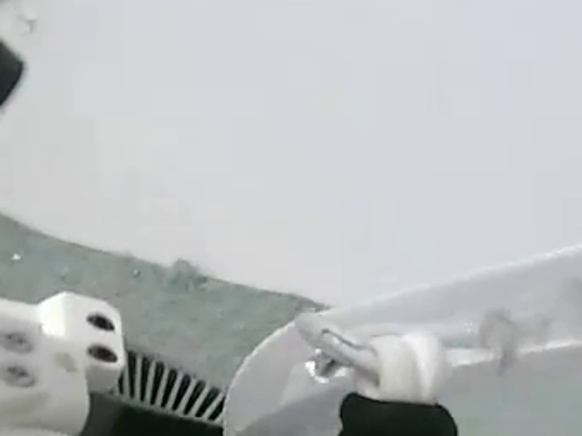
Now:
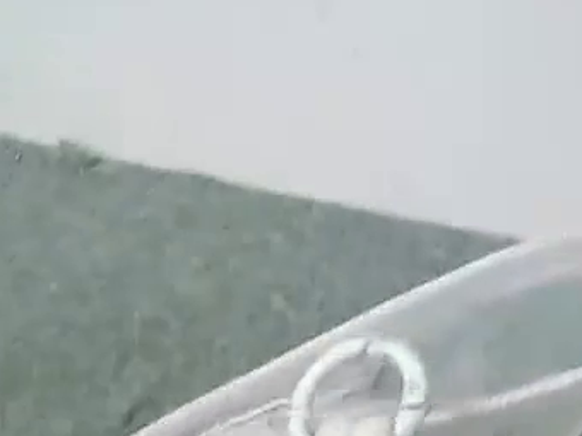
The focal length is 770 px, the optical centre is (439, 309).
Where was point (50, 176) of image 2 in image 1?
[162, 291]
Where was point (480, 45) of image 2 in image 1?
[569, 187]
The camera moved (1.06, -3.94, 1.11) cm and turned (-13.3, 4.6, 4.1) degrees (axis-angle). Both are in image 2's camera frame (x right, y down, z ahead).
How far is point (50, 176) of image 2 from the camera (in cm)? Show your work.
In image 1: (162, 291)
Lens distortion: small
With the camera's turn undone = (162, 291) rotated by (13.3, -4.6, -4.1) degrees = (73, 128)
Disparity in y = 128 - 176 = -48 px
Pixels from centre = 128 - 309 = -181 px
Depth = (focal length * move down - pixels from centre * move ahead) / disparity = (770 * (-3.94) - (-181) * 1.11) / (-48) = (-3033.8 - (-200.91)) / (-48) = -2832.89 / (-48) = 59.0 cm
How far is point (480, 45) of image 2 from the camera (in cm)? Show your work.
In image 1: (569, 187)
Lens distortion: small
With the camera's turn undone = (569, 187) rotated by (13.3, -4.6, -4.1) degrees = (496, -12)
Disparity in y = -12 - 45 = -57 px
Pixels from centre = -12 - 309 = -321 px
Depth = (focal length * move down - pixels from centre * move ahead) / disparity = (770 * (-3.94) - (-321) * 1.11) / (-57) = (-3033.8 - (-356.31)) / (-57) = -2677.49 / (-57) = 47.0 cm
